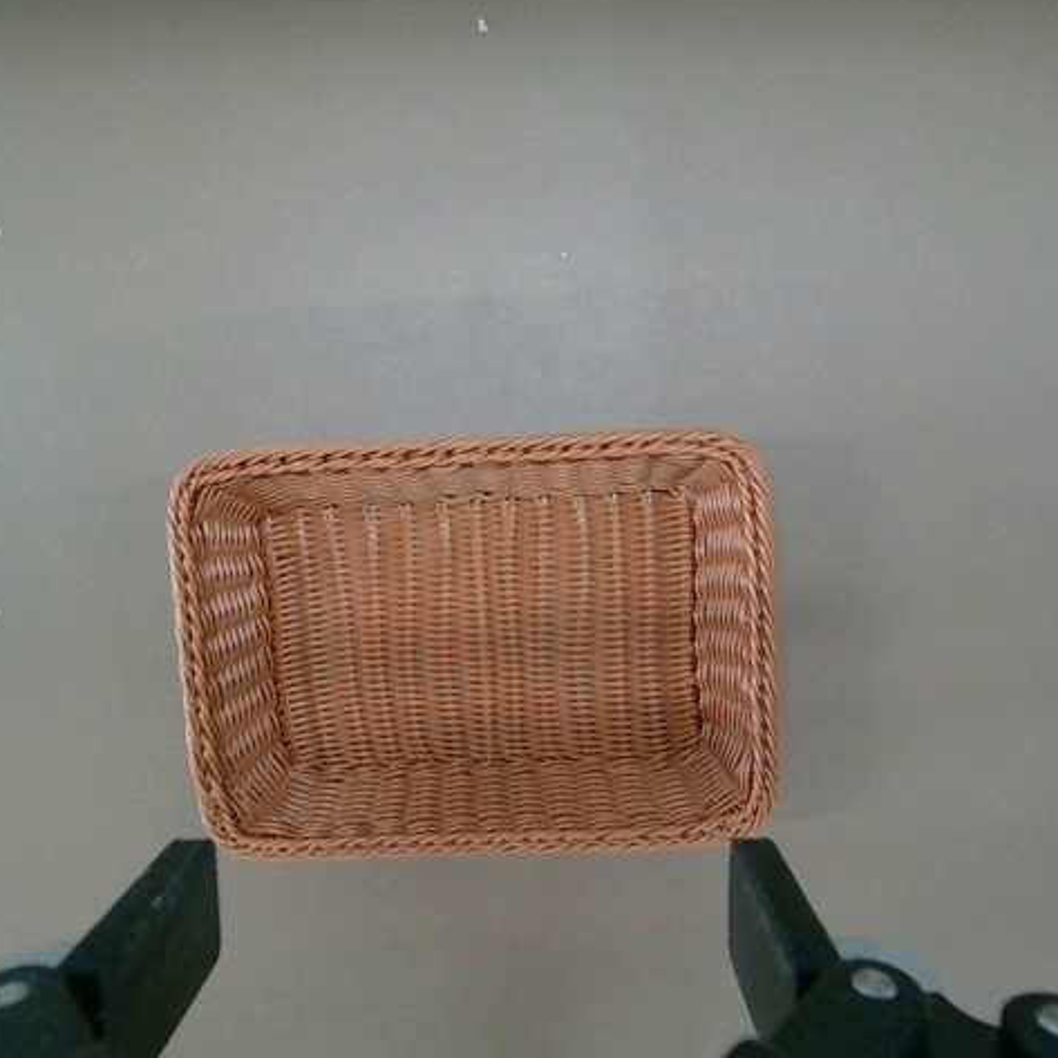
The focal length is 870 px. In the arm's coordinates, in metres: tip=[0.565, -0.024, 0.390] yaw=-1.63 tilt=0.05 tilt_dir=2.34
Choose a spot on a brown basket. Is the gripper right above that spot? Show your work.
Brown basket: pixel (461, 645)
Where the gripper would land: (535, 552)
Error right in the picture ≈ -0.048 m
Error up in the picture ≈ -0.059 m
Picture right, in the arm's axes = (cos(yaw), sin(yaw)) = (cos(-1.63), sin(-1.63)) = (-0.059, -0.998)
Picture up, in the arm's axes = (-sin(yaw), cos(yaw)) = (0.998, -0.059)
Move = error right × picture right + error up × picture up = -0.048 × (-0.059, -0.998) + (-0.059) × (0.998, -0.059) = (-0.056, 0.051) m
Goal = tip + move = (0.565, -0.024) + (-0.056, 0.051) = (0.509, 0.027) m
Length of the move = √((-0.056)² + 0.051²) = 0.076 m
Lined up (within 0.02 m)? 0.076 ≥ 0.02, so no
